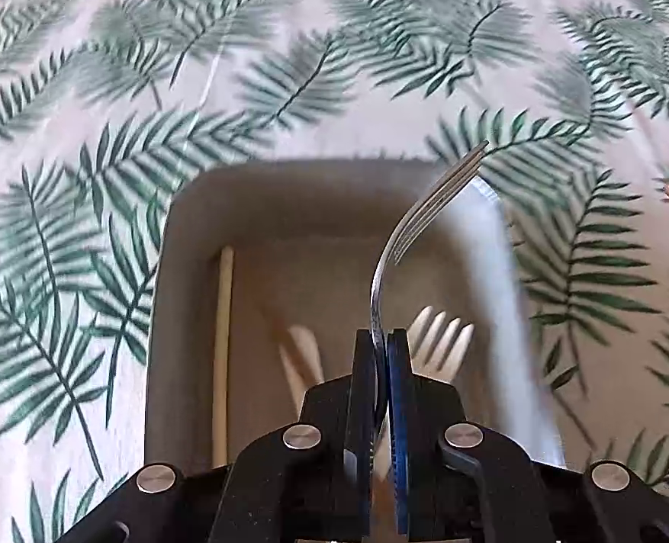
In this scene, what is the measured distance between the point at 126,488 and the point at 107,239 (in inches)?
6.80

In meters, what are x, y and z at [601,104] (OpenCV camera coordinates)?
(0.193, -0.120, 0.285)

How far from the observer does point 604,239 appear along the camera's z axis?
225 millimetres

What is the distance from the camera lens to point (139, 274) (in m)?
0.206

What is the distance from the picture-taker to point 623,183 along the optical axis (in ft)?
0.809

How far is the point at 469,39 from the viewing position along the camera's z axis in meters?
0.313

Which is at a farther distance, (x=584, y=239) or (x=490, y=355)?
(x=584, y=239)

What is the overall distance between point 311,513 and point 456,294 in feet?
0.460

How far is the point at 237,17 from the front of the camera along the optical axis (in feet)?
1.034

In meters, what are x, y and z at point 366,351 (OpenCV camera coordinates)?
(0.008, 0.020, 0.115)

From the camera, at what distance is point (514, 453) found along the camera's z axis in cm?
7.5

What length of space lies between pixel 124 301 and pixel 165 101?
13.7cm

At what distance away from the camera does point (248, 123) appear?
0.257 m

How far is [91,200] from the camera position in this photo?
0.226 metres

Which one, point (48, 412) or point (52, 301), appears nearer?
point (48, 412)

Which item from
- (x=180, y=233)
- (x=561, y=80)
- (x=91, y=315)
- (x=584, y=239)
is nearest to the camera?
(x=180, y=233)

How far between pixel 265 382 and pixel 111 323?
76 mm

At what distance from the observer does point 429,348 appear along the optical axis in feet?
0.600

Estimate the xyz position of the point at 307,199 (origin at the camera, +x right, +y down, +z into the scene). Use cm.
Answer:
(-1.1, -2.9, 18.7)

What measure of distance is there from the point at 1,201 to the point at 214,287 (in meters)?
0.155

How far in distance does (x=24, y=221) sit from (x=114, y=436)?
0.132m

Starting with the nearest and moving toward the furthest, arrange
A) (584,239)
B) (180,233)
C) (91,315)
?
1. (180,233)
2. (91,315)
3. (584,239)

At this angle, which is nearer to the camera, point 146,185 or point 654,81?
point 146,185
